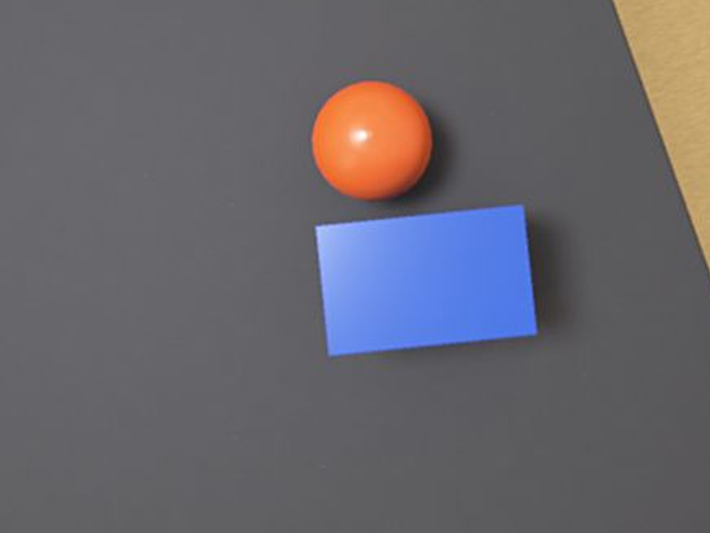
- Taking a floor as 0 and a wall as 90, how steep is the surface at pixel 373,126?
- 9°
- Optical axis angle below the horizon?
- 85°
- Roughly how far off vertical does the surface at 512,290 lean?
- 90°
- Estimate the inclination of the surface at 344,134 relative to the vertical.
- 66°
